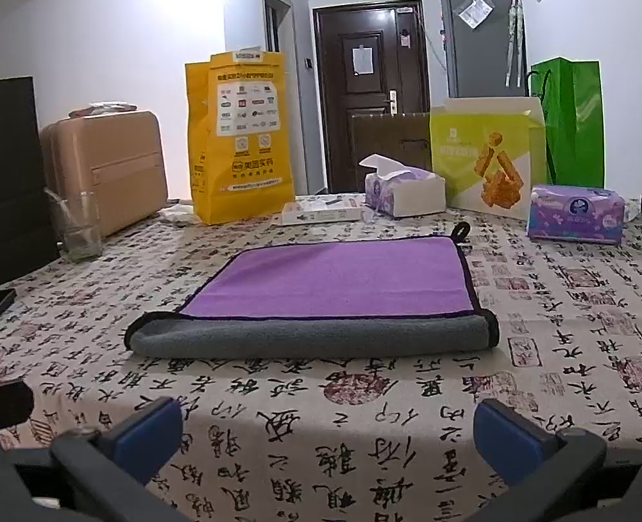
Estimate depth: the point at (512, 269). About 50.9 cm.
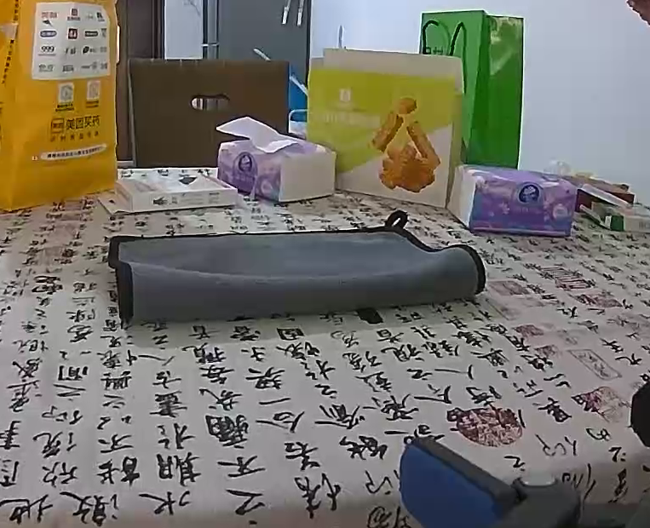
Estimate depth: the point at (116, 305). About 45.9 cm.
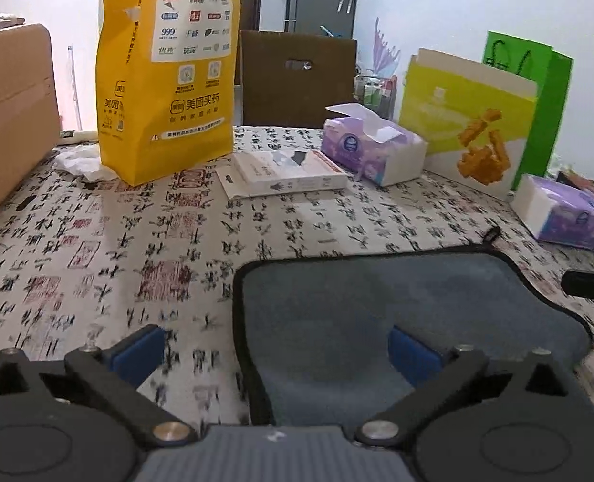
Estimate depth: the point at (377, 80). About 189.2 cm.
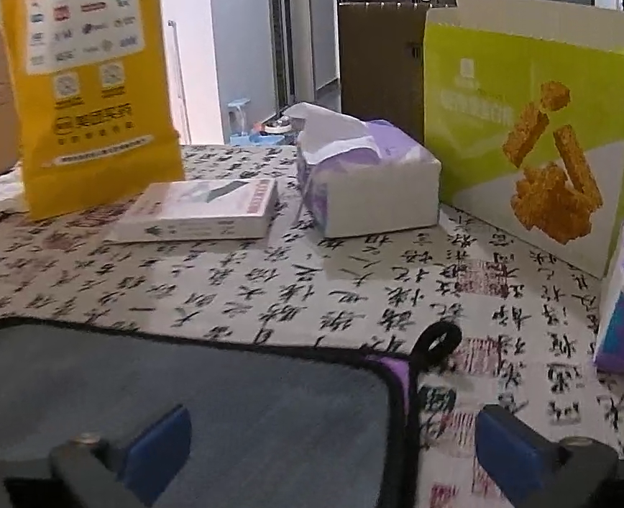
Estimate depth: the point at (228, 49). About 290.0 cm.
